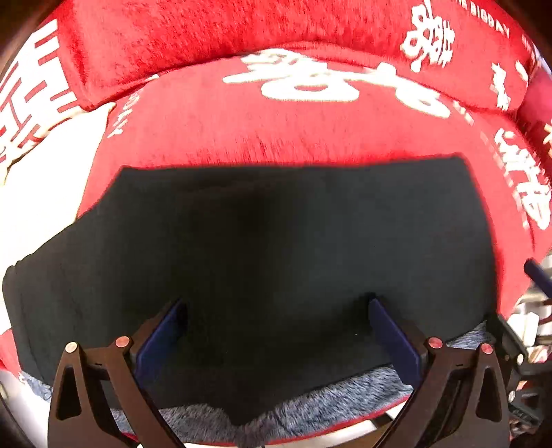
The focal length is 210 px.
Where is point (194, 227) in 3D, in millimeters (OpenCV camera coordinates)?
(-48, -3, 115)

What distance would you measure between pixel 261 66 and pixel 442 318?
35.1cm

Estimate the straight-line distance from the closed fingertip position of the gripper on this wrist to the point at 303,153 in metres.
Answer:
0.108

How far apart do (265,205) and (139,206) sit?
0.085 metres

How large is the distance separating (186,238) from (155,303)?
0.043 meters

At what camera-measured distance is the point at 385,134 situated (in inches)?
7.01

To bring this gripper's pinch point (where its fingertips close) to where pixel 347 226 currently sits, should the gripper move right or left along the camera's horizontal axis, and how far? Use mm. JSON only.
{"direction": "right", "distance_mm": 41}

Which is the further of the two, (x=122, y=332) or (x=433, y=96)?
(x=433, y=96)

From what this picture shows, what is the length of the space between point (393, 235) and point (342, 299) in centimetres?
5.2

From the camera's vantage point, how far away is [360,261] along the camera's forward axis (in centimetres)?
11.4

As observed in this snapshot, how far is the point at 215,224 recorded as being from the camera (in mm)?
116

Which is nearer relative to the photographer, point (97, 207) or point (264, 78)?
point (97, 207)

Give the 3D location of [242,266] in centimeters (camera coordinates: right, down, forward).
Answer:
(-1.9, 1.8, 11.1)

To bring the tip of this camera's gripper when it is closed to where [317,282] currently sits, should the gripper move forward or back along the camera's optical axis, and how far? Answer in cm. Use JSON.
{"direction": "back", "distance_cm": 2.1}

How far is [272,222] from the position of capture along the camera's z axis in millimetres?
117

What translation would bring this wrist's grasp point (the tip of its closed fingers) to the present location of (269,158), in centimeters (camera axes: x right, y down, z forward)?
(-0.6, -9.5, 3.2)

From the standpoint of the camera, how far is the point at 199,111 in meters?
0.189

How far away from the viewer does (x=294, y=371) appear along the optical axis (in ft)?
0.311

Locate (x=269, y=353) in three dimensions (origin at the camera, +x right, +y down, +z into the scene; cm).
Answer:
(-0.4, 6.3, 9.8)

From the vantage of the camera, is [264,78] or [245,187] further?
[264,78]

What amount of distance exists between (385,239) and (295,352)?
8.4cm

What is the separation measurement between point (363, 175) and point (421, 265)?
0.231ft

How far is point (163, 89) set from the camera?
8.65 inches

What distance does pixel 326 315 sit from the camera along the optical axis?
0.105 m

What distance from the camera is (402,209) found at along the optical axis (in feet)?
0.405

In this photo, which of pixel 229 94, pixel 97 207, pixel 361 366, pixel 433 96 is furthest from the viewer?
pixel 433 96

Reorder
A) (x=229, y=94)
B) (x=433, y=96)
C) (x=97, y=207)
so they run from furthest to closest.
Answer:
(x=433, y=96) → (x=229, y=94) → (x=97, y=207)
